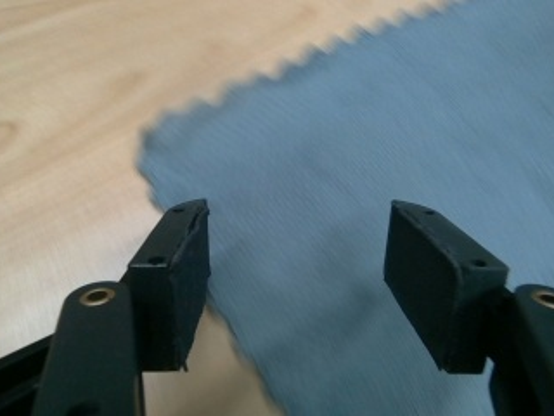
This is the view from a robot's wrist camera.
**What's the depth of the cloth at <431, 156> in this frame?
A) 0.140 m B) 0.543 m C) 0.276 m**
A)

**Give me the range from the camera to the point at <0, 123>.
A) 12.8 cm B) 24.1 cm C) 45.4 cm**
A)

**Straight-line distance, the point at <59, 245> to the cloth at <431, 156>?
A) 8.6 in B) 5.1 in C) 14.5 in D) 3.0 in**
B)

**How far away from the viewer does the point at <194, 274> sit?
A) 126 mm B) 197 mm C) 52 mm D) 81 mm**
D)

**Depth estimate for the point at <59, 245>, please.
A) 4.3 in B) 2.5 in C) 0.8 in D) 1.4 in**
A)

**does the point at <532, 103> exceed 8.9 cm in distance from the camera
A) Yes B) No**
A)

